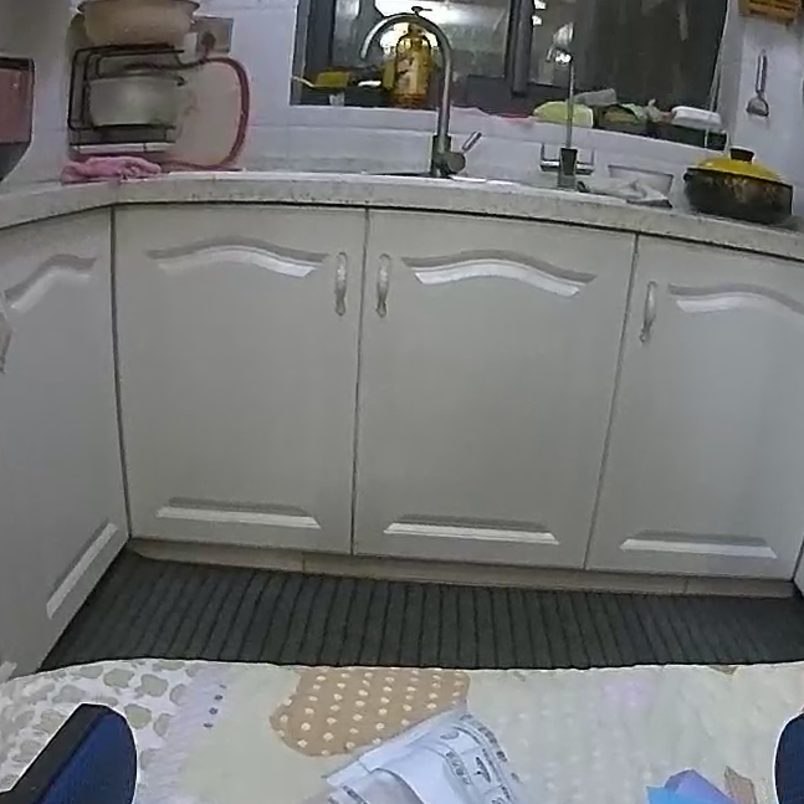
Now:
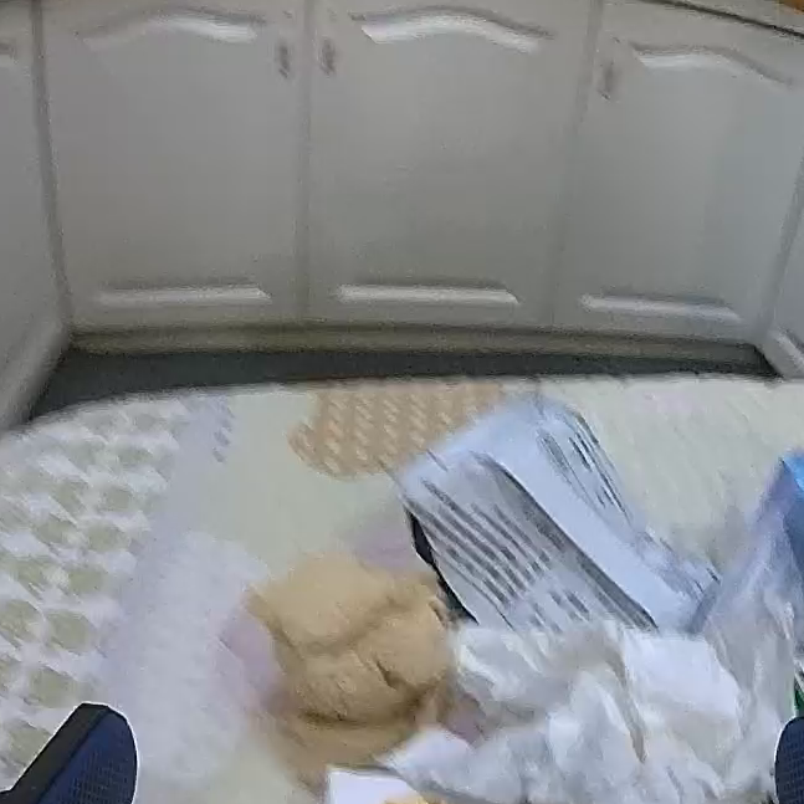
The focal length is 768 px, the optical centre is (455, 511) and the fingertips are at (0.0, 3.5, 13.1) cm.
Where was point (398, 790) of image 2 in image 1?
out of view
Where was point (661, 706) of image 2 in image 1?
out of view
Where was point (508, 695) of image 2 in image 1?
out of view
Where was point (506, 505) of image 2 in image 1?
out of view
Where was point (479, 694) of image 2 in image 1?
out of view
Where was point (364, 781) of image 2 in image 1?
out of view
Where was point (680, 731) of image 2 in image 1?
out of view
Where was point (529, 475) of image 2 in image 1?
[428, 790]
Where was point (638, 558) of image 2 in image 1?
out of view
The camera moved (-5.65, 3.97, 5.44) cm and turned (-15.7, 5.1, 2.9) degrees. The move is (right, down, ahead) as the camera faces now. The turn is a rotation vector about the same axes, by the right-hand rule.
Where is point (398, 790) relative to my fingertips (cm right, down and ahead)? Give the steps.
Same point in image 1: out of view, so can't triangulate
Estimated depth ≈ 18.3 cm
Right of the camera ≈ -1.4 cm
Down from the camera ≈ 7.0 cm
From the fingertips = (right, down, depth) - fingertips = (-1.4, 7.0, 18.3) - (0.0, 3.5, 13.1) = (-1.4, 3.5, 5.2) cm
Between the fingers? no
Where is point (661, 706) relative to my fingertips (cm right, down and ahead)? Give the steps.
Same point in image 1: out of view, so can't triangulate
Estimated depth ≈ 17.0 cm
Right of the camera ≈ 4.8 cm
Down from the camera ≈ 4.5 cm
From the fingertips = (right, down, depth) - fingertips = (4.8, 4.5, 17.0) - (0.0, 3.5, 13.1) = (4.8, 1.0, 3.9) cm
Between the fingers? no
